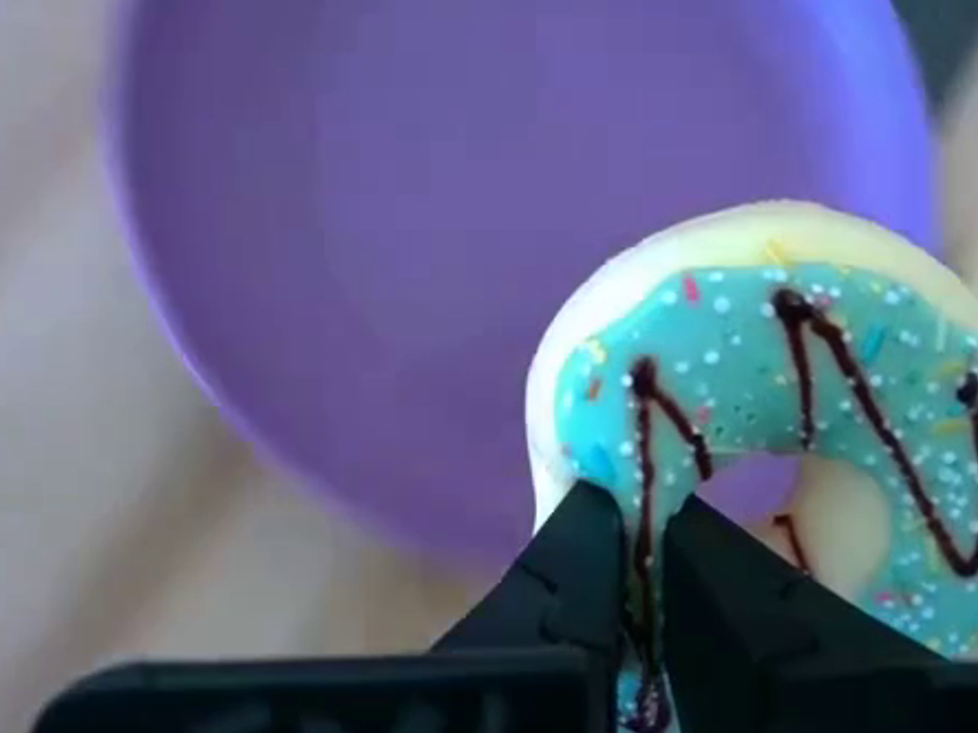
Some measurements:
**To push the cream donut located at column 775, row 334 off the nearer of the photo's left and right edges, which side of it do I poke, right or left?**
left

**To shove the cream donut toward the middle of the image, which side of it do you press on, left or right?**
right

